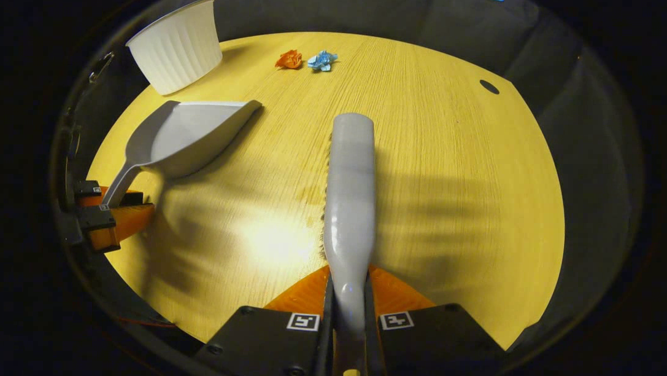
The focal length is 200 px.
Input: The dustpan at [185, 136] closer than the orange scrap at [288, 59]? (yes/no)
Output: yes
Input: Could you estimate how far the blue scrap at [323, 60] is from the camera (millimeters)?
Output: 277 mm
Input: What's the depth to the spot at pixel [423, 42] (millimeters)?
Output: 394 mm
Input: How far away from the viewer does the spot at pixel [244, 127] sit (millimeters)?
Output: 239 mm
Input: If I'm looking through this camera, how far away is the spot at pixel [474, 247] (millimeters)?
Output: 166 mm
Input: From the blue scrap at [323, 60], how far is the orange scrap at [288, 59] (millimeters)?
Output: 67 mm
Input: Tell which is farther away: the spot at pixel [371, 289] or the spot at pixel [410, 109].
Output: the spot at pixel [410, 109]
